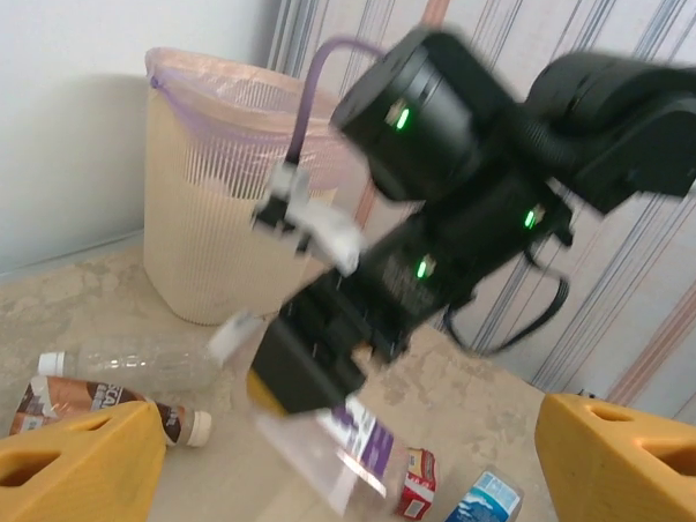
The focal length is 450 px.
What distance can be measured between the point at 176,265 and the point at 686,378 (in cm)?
75.0

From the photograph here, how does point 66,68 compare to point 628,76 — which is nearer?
point 628,76

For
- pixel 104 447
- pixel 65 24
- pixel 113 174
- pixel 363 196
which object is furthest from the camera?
pixel 363 196

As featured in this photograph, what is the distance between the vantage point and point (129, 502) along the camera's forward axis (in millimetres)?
82

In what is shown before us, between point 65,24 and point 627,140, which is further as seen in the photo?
point 65,24

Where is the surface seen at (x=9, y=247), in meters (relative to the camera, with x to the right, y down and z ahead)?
(-0.492, -0.019, 0.640)

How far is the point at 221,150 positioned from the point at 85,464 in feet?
1.431

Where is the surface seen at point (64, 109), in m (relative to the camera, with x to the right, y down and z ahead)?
(-0.395, -0.211, 0.610)

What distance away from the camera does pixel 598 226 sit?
0.673m

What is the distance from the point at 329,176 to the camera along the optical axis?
0.564m

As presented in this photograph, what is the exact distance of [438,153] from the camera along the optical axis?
0.206m

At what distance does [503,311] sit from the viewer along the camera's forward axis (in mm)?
779

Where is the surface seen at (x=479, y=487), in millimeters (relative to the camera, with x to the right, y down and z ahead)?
(129, 223, 445)

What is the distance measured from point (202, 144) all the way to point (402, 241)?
307 mm

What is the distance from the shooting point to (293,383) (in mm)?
244

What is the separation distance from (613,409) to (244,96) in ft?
2.258

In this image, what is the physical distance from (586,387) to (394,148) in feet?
2.326

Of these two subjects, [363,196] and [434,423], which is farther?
[363,196]

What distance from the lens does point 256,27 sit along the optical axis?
830 mm

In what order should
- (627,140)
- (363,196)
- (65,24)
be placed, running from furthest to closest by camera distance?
1. (363,196)
2. (65,24)
3. (627,140)

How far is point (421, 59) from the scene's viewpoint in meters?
0.194

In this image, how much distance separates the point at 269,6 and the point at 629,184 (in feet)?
2.662

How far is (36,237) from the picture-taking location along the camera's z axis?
2.187 feet
